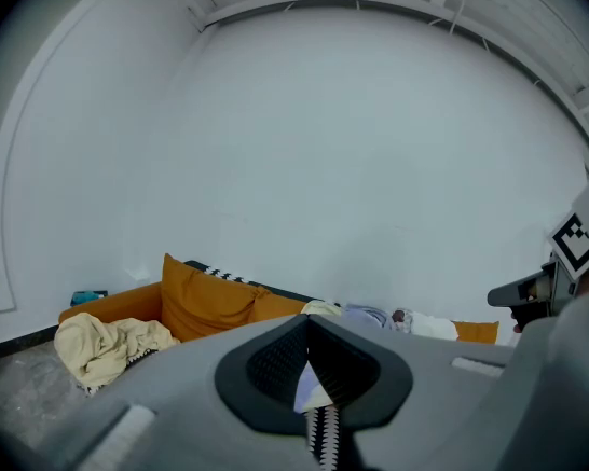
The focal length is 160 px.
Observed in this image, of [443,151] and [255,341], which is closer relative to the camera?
[255,341]

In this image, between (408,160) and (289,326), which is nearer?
(289,326)

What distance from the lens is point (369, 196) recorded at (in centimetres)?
62.1

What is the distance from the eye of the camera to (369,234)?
0.626 meters

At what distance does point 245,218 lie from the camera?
75.9 centimetres

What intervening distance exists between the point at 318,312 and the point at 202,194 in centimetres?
81.6

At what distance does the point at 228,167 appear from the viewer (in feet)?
2.547

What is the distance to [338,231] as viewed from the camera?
2.157ft

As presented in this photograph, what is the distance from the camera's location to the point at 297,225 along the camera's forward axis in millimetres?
700

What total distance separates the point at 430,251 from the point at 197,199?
3.851 feet

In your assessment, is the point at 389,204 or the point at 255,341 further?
the point at 389,204

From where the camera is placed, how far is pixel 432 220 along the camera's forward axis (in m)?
0.555

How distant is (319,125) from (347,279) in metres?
0.705

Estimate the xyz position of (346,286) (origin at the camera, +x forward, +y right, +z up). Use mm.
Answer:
(654, 220, -217)

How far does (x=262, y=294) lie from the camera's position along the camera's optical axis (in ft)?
1.776

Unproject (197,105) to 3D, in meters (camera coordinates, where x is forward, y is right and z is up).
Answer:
(0.836, -0.663, 0.873)

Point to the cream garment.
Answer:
(106, 345)

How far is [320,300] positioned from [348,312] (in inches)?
7.20
